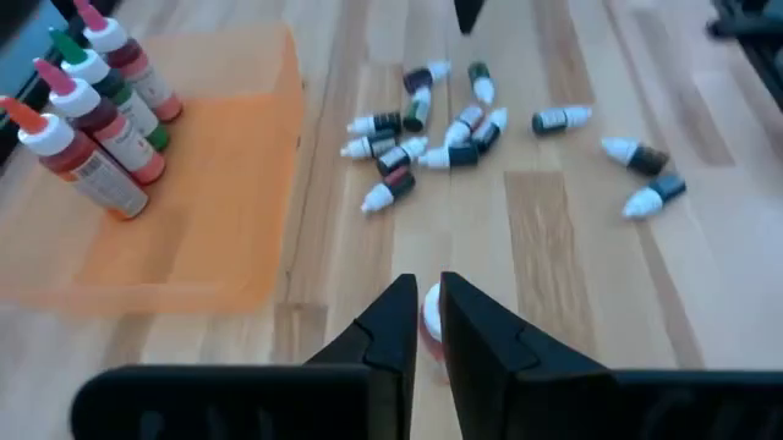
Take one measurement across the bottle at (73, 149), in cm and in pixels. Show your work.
True span ~ 3.4 cm
Edge pixels: (57, 173), (84, 135)
Span in the image = sqrt((84 - 57)**2 + (173 - 135)**2) = 47 px
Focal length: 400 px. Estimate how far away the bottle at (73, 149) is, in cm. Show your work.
Distance from the camera = focal length * true span / span in the image = 400 * 3.4 / 47 = 28.9 cm
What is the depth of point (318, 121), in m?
0.378
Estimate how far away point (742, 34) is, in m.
0.373
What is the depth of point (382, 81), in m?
0.398
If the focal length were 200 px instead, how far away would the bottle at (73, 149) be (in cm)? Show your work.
Distance from the camera = focal length * true span / span in the image = 200 * 3.4 / 47 = 14.5 cm
